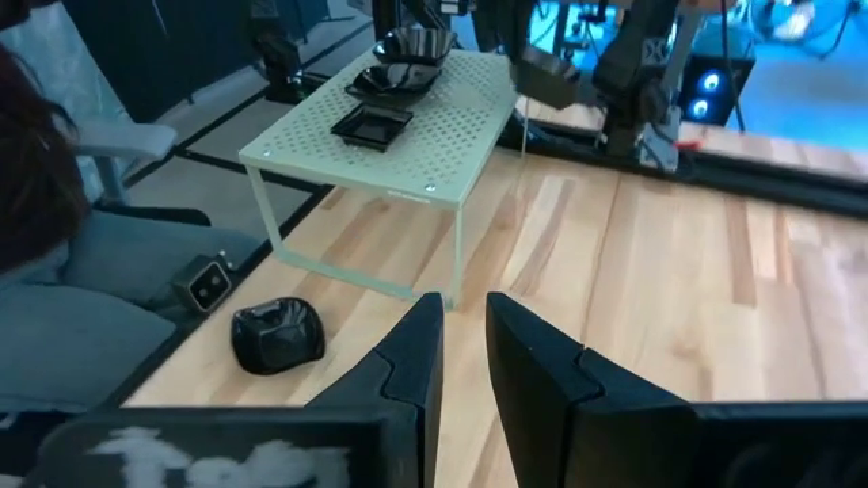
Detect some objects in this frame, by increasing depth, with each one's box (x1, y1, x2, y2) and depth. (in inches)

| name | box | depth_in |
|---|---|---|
| light green metal rack | [239, 50, 518, 306] | 16.3 |
| gray office chair | [0, 121, 260, 476] | 17.2 |
| black square dish | [331, 103, 414, 152] | 17.2 |
| black plastic bowl | [373, 28, 457, 68] | 20.0 |

